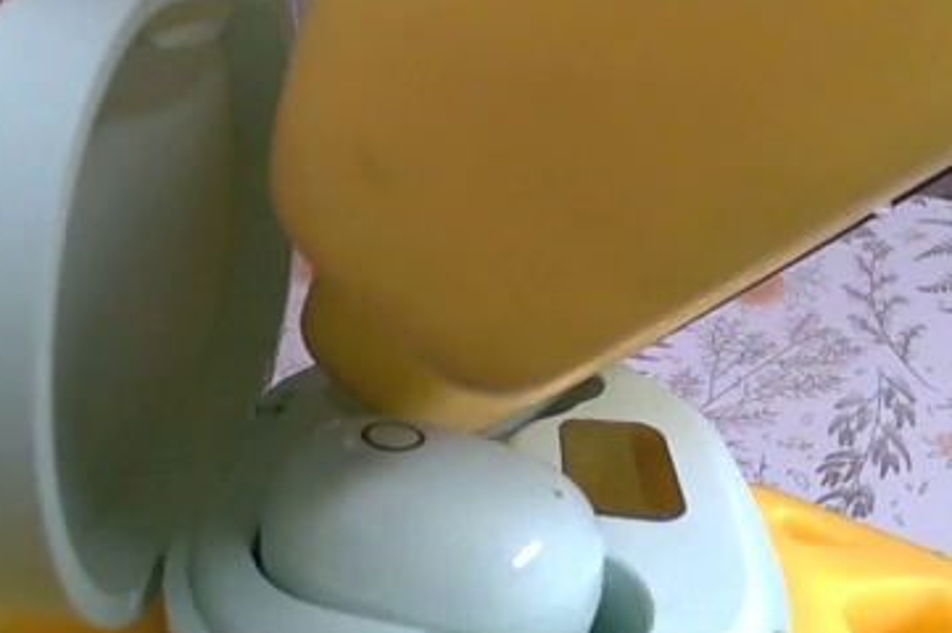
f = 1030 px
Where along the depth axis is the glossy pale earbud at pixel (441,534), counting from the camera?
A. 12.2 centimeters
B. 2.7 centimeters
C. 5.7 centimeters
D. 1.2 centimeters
C. 5.7 centimeters
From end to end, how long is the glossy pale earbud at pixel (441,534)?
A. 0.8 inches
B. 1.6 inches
A. 0.8 inches
